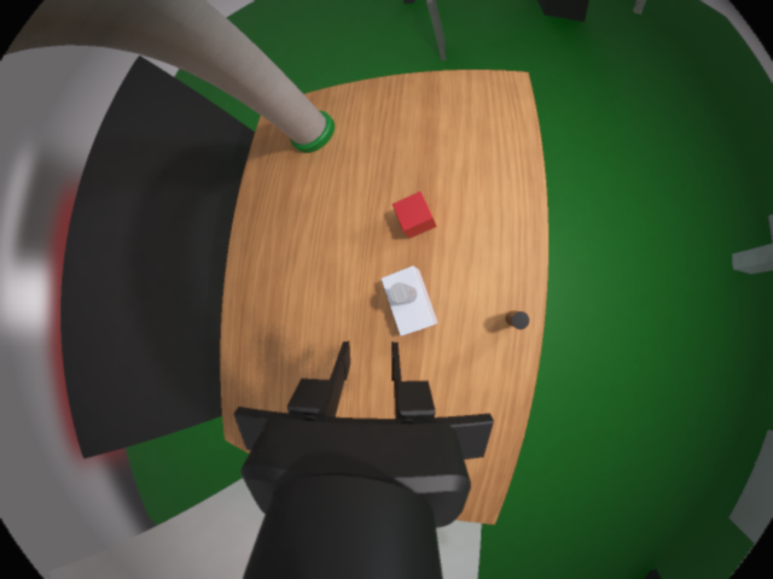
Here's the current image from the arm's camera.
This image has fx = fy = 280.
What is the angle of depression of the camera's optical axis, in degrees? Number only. 72
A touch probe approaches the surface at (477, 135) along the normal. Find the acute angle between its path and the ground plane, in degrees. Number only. 90
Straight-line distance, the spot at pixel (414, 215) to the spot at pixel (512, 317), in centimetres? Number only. 17.6
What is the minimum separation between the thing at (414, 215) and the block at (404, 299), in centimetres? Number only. 4.8
